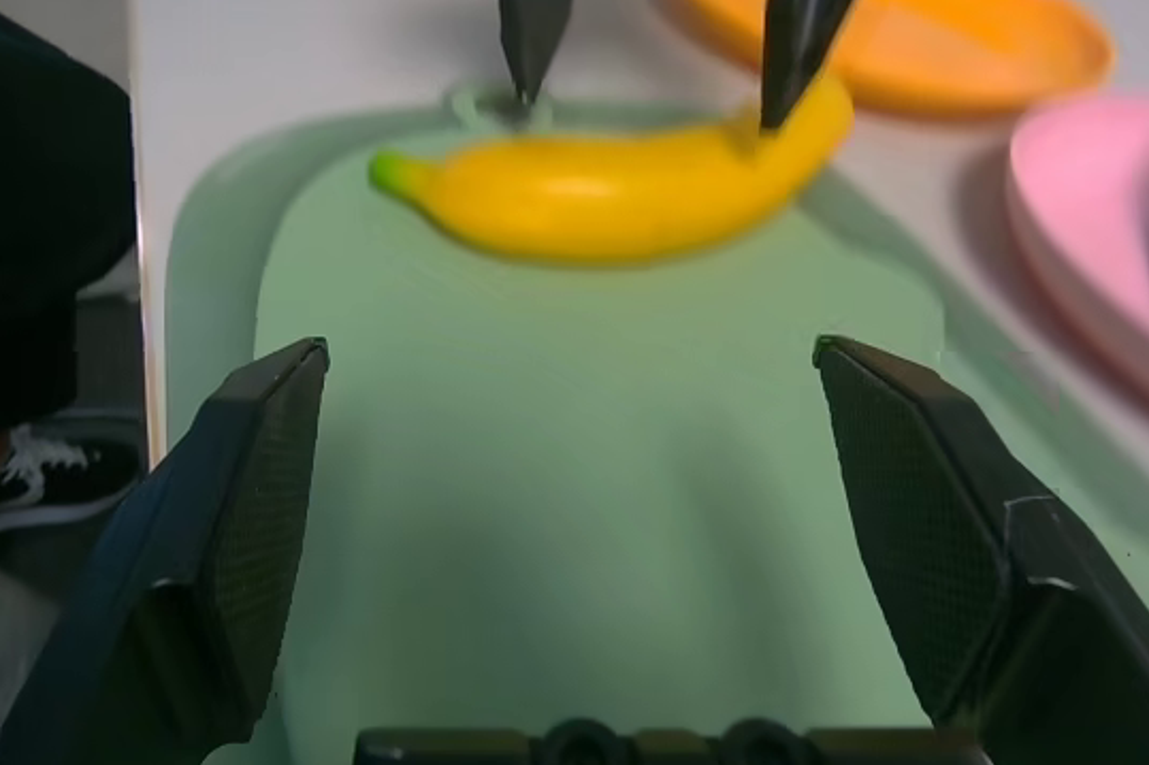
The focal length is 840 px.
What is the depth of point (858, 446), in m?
0.115
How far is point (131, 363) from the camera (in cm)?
105.5
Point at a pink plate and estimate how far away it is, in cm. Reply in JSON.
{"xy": [1103, 167], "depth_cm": 29.5}
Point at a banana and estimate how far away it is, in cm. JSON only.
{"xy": [568, 199], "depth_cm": 22.8}
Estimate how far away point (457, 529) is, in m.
0.176
